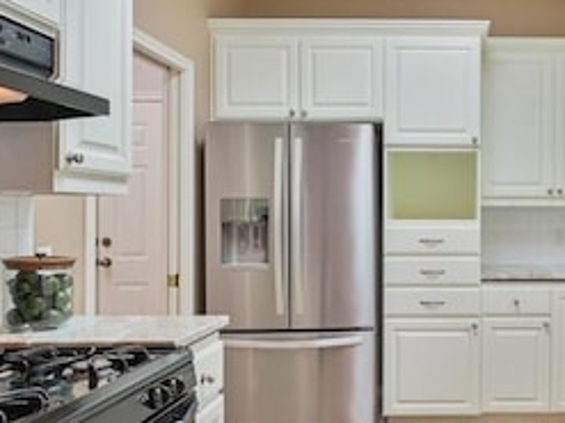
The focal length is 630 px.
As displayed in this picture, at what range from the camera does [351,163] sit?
11.4ft

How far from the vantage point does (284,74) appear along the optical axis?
3.76m

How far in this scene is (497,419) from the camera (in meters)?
3.51

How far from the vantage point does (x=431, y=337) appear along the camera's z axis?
3523mm

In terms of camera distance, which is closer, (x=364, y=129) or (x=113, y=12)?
(x=113, y=12)

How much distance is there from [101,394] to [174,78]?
2402mm

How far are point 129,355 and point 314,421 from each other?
201 centimetres

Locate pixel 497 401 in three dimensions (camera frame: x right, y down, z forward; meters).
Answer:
(1.22, 1.09, 3.45)

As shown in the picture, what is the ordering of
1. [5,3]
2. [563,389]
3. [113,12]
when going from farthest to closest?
[563,389] > [113,12] > [5,3]

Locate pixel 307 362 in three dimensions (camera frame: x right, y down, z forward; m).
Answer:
(0.16, 0.82, 3.53)

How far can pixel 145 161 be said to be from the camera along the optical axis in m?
3.92

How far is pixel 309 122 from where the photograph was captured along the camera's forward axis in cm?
361

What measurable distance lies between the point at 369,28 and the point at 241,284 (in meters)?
1.60

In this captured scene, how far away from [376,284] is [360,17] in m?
1.87

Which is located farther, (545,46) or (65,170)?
(545,46)

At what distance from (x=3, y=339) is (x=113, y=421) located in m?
0.70

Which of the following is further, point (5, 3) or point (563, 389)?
point (563, 389)

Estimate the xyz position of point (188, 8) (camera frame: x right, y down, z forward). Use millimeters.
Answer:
(-440, -1066, 3580)

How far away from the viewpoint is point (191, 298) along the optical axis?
3.60 metres

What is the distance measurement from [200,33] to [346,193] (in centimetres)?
120

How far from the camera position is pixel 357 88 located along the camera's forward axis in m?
3.65

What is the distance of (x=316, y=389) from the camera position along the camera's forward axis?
3519 mm

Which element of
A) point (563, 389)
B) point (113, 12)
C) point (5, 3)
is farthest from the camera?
point (563, 389)
